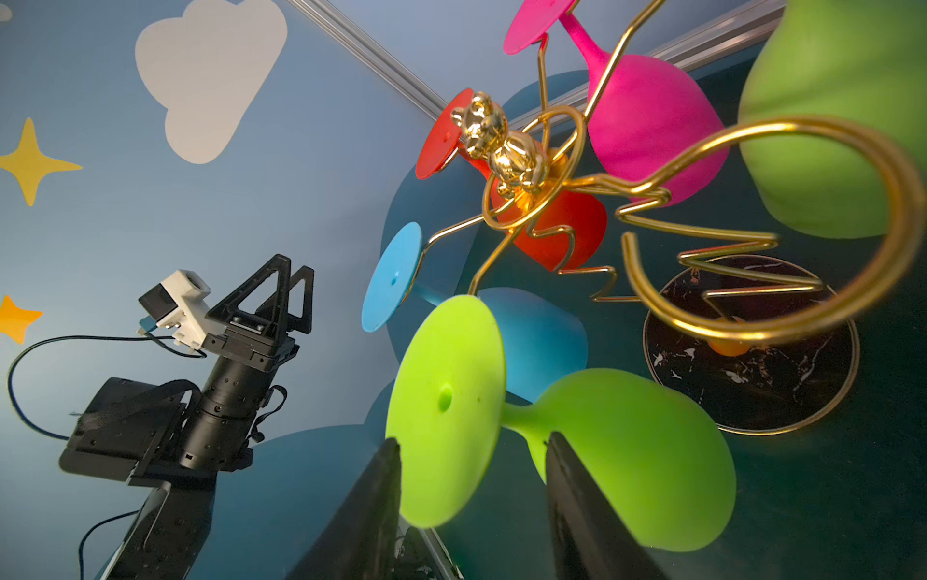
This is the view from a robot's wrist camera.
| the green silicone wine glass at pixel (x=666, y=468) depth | 15.0 centimetres. |
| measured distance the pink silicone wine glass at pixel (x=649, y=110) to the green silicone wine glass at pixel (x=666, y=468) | 20.3 centimetres. |
